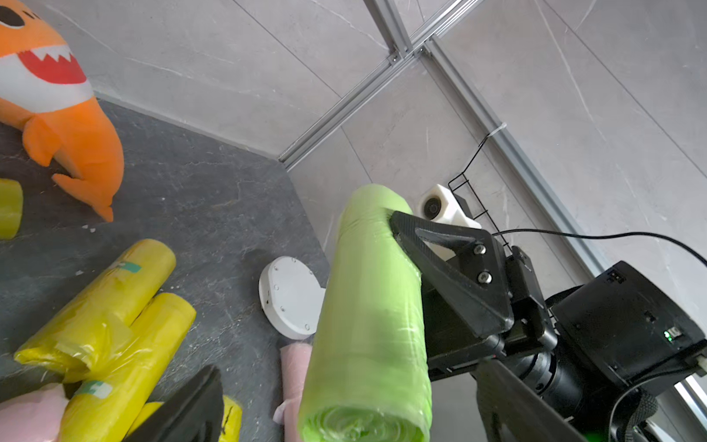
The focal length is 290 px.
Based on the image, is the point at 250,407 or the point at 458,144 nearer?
the point at 250,407

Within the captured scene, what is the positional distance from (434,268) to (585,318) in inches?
4.96

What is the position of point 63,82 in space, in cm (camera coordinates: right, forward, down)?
(-30.1, 29.8, -13.4)

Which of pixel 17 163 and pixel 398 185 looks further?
pixel 398 185

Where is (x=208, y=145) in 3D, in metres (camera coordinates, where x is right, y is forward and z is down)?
(-0.288, 0.574, -0.141)

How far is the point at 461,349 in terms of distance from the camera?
0.540 feet

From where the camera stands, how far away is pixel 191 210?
457mm

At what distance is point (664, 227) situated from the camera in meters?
0.521

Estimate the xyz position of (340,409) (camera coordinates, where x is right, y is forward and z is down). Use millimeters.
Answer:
(-4, 93, 56)

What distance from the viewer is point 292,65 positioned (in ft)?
1.946

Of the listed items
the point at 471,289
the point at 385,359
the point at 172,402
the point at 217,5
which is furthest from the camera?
the point at 217,5

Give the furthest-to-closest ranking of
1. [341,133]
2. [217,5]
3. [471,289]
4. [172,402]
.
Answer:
1. [341,133]
2. [217,5]
3. [471,289]
4. [172,402]

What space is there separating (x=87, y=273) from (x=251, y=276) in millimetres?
219

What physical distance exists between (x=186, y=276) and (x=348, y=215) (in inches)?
12.70

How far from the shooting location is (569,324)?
199 mm

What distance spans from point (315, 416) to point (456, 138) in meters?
0.673

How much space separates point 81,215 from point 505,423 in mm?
428

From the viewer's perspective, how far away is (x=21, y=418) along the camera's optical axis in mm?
193

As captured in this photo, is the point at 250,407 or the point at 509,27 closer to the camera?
the point at 250,407

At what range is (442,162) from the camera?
0.686m

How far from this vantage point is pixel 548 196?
576mm

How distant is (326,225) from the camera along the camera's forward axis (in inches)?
31.91

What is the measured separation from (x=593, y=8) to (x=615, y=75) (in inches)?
5.34
